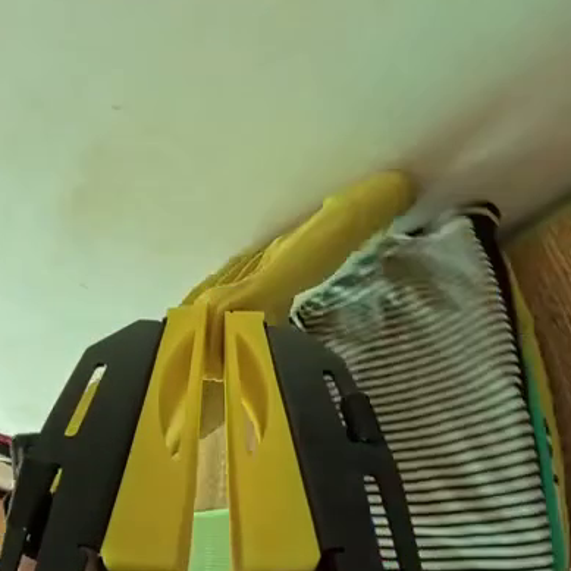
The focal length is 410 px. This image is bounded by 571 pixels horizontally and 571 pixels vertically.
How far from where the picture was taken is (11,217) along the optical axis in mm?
443

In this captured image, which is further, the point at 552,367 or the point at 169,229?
the point at 169,229

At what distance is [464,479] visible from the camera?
0.873ft

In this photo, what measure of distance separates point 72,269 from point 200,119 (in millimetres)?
304

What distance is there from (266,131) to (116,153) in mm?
154

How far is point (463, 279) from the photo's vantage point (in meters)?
0.347

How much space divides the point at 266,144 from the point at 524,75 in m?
0.247

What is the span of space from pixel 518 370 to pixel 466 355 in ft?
0.152

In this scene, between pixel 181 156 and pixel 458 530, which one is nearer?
pixel 458 530

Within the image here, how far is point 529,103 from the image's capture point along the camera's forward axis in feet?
1.077

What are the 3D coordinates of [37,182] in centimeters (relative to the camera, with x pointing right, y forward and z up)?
(-27.9, 40.4, 12.5)

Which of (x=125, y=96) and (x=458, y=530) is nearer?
(x=458, y=530)

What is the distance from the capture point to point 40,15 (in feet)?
0.878

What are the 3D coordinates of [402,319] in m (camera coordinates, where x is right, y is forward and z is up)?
(0.109, 0.374, -0.030)

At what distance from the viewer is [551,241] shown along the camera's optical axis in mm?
389

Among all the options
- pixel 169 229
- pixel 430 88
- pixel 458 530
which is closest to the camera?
pixel 458 530

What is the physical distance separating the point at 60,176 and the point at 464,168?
0.424 metres

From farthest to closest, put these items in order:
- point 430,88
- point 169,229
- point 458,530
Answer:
point 169,229 > point 430,88 > point 458,530

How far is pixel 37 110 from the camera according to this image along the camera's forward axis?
1.108 ft

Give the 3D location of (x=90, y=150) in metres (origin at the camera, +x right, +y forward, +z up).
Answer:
(-0.195, 0.377, 0.144)

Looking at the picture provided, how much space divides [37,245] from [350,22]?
460mm

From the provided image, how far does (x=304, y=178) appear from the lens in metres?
0.407

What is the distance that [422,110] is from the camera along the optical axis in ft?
1.137
